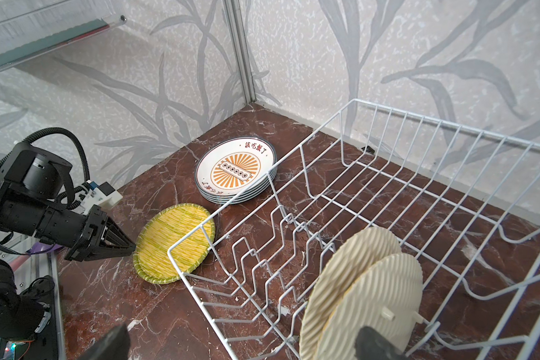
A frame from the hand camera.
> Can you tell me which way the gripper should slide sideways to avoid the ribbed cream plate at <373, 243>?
left
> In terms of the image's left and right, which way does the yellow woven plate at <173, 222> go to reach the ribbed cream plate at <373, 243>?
right
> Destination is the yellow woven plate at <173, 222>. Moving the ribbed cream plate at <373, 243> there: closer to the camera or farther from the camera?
farther
